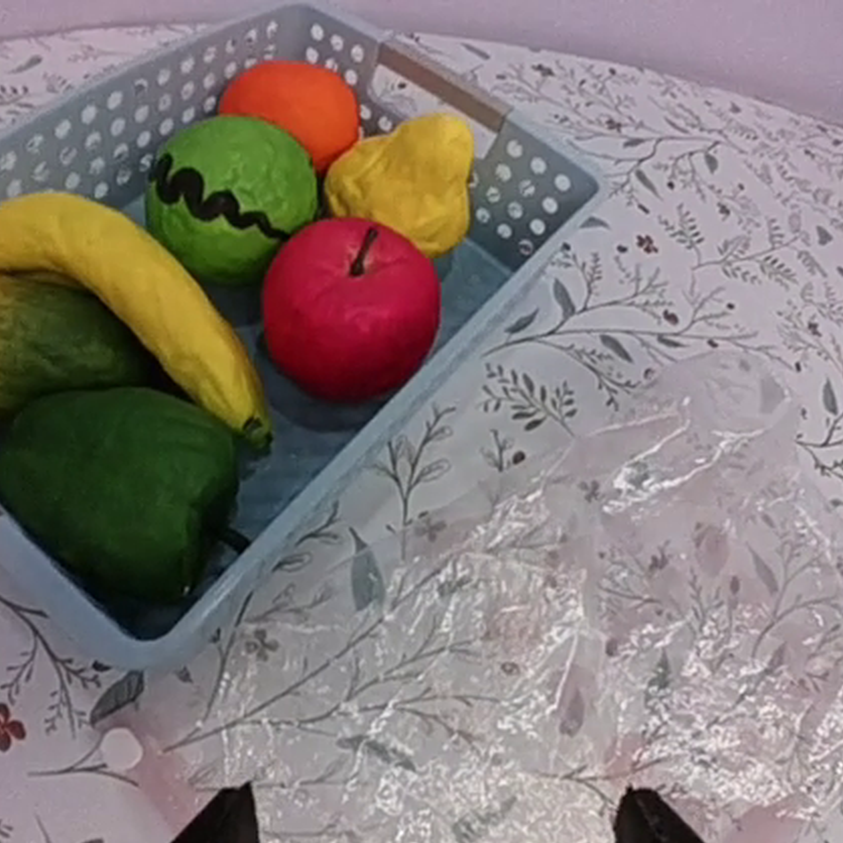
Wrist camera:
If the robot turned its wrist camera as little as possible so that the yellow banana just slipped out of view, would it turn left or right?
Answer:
Right
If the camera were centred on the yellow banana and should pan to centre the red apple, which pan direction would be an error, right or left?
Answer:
Left
